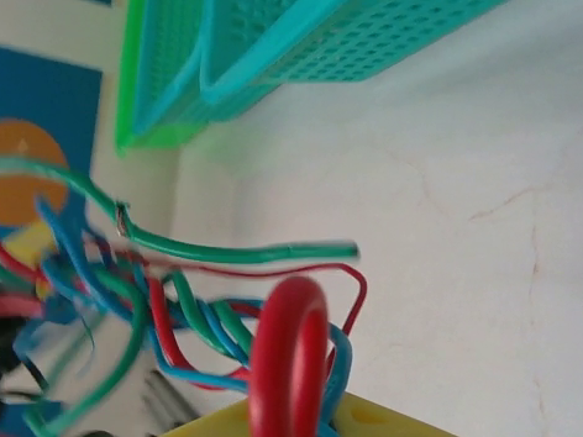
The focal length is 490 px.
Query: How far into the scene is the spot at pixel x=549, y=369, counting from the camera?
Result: Around 19.1cm
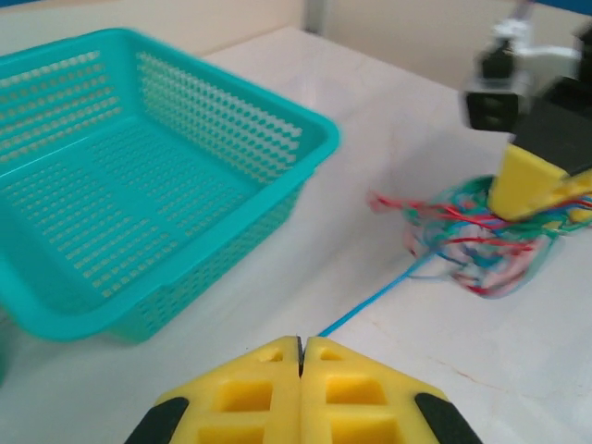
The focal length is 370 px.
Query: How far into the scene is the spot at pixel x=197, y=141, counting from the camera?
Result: Around 43.2cm
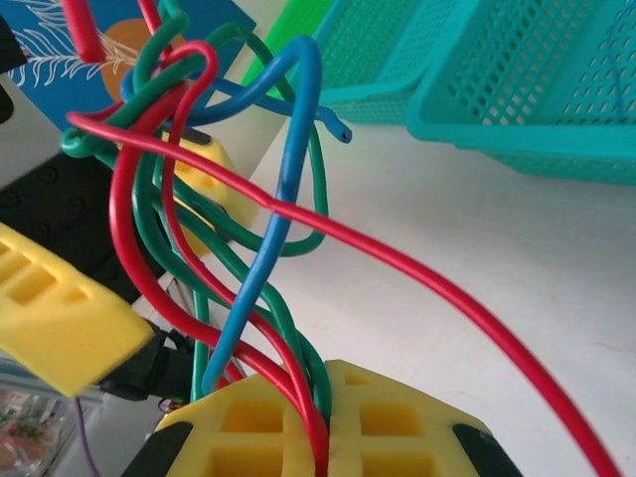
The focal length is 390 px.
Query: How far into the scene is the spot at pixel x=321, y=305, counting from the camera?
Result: Around 42.6cm
